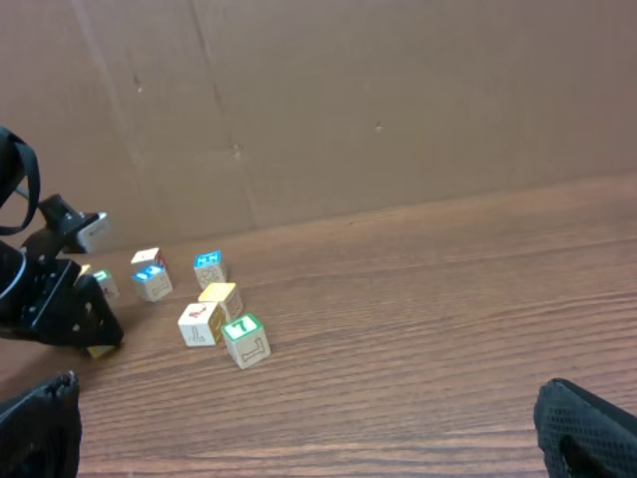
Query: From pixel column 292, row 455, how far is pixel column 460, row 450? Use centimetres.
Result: 10.9 cm
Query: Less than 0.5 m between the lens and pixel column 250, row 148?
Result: nope
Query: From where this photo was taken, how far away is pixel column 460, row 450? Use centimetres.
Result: 27.9 cm
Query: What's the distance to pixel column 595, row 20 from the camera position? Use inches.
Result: 19.9 in
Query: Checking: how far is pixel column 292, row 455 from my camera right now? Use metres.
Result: 0.302 m
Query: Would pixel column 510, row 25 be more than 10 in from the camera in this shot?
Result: yep
